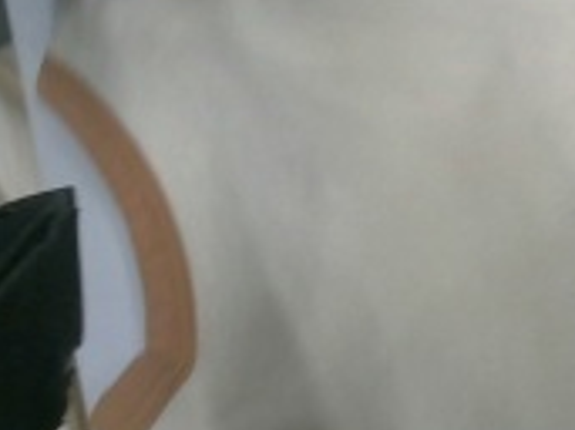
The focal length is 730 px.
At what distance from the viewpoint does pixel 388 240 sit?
0.177 meters

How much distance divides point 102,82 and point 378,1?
85mm

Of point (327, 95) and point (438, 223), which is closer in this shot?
point (438, 223)

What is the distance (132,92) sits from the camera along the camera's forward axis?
0.209 metres

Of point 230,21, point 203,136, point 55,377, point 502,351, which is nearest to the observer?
point 55,377

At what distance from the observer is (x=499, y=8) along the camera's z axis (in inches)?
8.23

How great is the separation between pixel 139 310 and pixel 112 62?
8.1cm

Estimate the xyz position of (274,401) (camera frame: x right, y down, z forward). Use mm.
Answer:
(-3, 40, 160)

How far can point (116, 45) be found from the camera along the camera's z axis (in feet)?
0.723

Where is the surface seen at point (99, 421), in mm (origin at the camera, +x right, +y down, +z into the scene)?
(-43, 47, 166)

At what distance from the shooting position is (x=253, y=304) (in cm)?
17.1

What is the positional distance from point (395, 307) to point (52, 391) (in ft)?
0.332

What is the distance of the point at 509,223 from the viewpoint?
176mm

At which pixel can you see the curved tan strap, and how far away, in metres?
(152, 250), 0.184 metres

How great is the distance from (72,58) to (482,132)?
0.123 metres

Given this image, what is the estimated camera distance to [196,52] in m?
0.214

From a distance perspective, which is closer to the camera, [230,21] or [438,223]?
[438,223]

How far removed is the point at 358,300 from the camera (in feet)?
0.558
